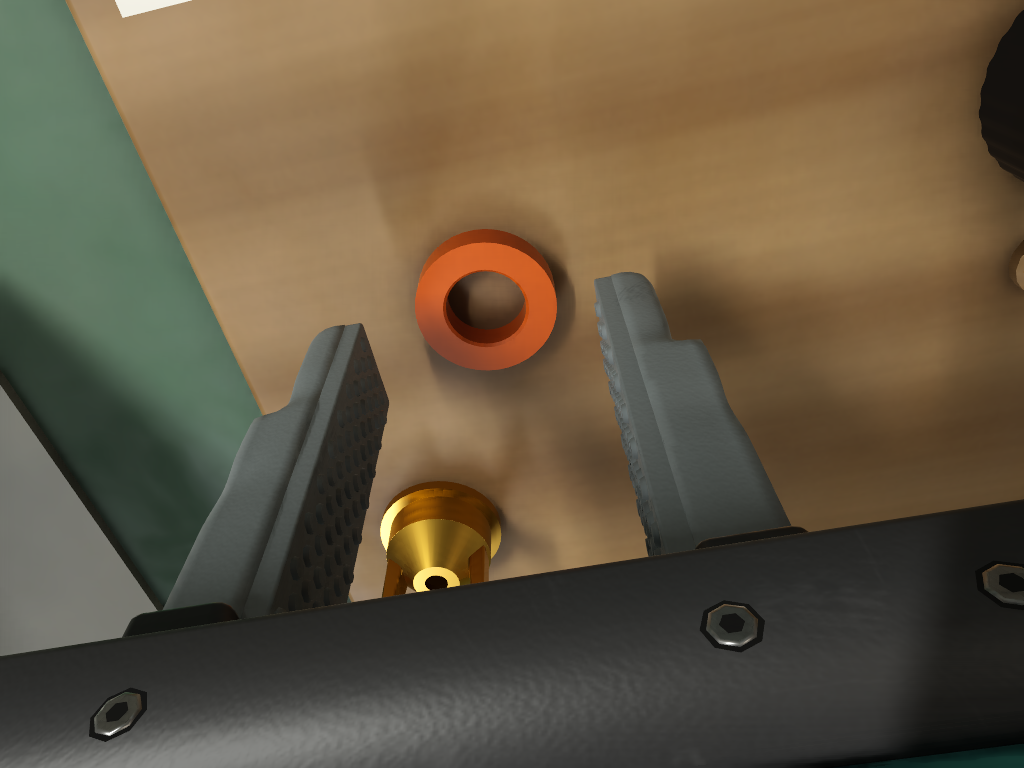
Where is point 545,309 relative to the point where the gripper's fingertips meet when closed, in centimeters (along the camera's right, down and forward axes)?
(1.3, -0.8, 1.6)

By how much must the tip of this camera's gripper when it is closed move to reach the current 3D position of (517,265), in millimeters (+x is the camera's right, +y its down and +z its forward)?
(6, -17, 10)

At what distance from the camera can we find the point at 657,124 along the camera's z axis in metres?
0.155

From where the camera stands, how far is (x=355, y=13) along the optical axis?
14.4cm

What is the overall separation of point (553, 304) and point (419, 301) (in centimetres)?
3.0

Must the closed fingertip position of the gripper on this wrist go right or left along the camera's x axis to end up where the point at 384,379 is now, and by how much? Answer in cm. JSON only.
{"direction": "left", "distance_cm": 2.7}

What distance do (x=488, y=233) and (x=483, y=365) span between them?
31mm

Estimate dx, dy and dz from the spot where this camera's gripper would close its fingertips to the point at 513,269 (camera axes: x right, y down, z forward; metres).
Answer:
(0.005, -0.016, 0.011)

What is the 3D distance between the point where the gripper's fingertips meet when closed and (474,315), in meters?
0.027

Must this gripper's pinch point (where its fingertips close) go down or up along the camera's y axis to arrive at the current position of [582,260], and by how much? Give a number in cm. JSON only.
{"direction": "up", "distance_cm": 2.0}

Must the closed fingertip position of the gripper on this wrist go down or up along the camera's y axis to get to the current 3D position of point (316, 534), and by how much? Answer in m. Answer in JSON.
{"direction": "down", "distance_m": 0.029}

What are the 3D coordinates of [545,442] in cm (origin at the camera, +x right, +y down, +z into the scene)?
(0.9, 1.5, 19.8)

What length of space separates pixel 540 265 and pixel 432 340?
30 mm

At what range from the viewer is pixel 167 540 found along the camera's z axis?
231 mm

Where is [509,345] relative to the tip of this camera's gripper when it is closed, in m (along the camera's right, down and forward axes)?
(0.004, -0.001, 0.021)

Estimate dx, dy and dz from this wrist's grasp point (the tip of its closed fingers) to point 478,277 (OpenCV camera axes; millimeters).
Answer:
(-3, -16, 20)

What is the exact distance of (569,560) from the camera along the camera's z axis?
0.221 metres

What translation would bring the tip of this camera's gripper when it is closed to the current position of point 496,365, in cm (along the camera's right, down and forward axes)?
(0.1, 0.4, 2.4)

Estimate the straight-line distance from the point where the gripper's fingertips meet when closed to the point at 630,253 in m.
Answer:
0.042

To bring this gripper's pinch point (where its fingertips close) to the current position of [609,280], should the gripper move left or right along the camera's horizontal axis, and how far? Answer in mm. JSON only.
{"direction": "right", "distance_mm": 23}
